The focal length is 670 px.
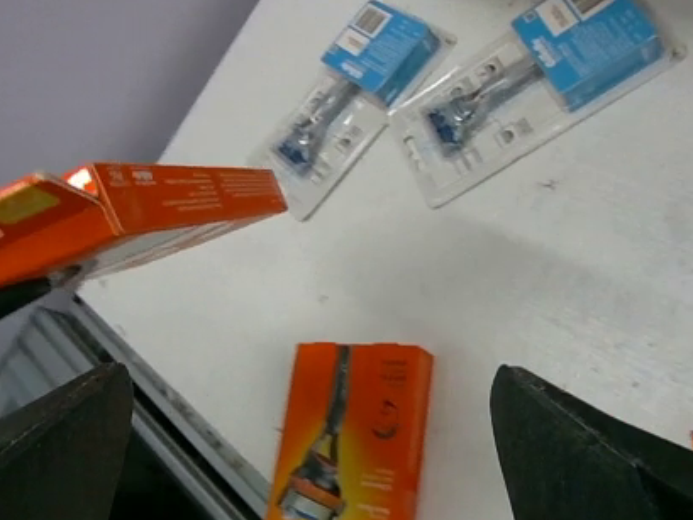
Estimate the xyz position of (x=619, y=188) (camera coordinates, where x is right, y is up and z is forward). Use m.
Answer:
(0.175, 0.045, 0.439)

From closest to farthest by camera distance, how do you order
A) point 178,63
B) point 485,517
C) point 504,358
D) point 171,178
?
point 171,178
point 485,517
point 504,358
point 178,63

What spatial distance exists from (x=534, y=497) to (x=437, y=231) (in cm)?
38.5

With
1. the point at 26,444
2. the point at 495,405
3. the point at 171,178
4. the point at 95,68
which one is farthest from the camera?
the point at 95,68

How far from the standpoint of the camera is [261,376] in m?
0.530

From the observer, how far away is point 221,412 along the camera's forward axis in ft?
1.760

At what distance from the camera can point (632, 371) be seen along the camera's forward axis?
394 mm

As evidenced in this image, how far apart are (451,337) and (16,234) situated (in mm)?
319

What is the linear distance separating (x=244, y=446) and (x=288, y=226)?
0.188 metres

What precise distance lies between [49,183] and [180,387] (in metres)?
0.417

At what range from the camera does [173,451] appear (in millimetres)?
549

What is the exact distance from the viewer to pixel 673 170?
42.6 cm

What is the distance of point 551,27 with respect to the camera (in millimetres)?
483

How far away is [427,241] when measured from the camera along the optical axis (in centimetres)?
49.8

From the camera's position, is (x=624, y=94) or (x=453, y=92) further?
(x=453, y=92)

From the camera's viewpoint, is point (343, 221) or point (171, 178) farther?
point (343, 221)

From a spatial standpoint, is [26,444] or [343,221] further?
[343,221]

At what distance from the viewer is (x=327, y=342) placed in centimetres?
47.8

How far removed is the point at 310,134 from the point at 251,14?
212mm

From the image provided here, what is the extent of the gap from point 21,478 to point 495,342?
380 mm

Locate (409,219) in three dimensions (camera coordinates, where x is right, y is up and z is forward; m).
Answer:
(0.047, 0.031, 0.513)

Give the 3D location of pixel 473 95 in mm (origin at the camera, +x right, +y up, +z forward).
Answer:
(94, 122, 508)

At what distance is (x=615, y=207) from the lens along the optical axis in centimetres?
43.5
